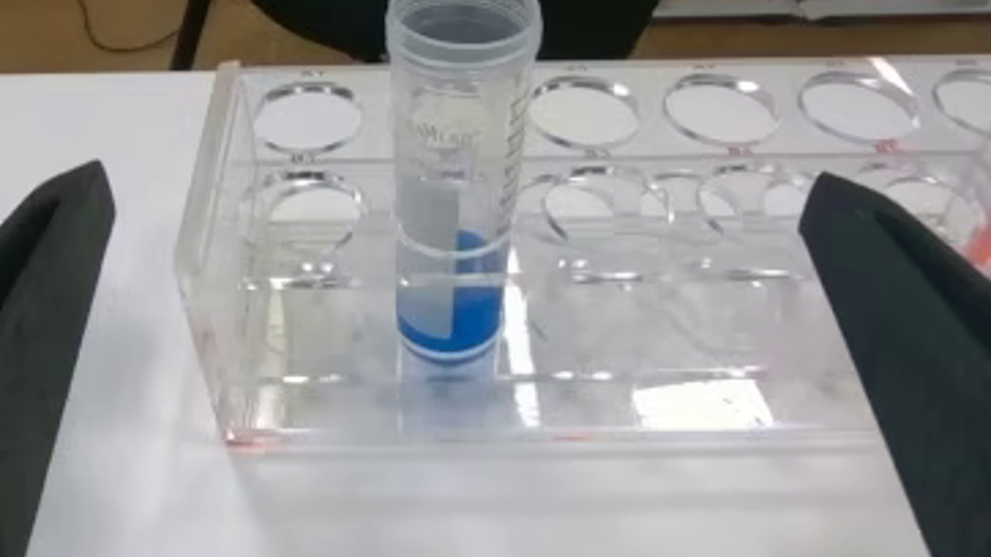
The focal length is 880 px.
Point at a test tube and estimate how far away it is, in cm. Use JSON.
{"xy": [465, 17], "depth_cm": 17.4}
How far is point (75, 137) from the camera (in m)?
0.34
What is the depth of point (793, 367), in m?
0.23
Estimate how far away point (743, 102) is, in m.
0.24
